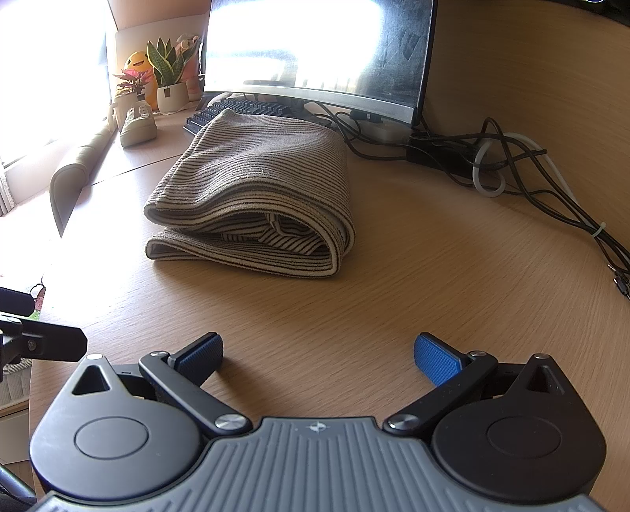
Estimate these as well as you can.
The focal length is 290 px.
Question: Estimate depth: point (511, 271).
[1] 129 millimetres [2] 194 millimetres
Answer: [2] 194 millimetres

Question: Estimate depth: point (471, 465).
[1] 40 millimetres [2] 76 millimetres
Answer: [1] 40 millimetres

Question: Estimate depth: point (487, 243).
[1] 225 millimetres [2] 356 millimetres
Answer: [1] 225 millimetres

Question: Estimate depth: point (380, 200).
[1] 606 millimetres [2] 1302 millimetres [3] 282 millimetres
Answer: [3] 282 millimetres

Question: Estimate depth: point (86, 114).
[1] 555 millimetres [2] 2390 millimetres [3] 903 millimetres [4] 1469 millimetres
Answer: [4] 1469 millimetres

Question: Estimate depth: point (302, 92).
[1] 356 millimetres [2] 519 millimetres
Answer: [1] 356 millimetres

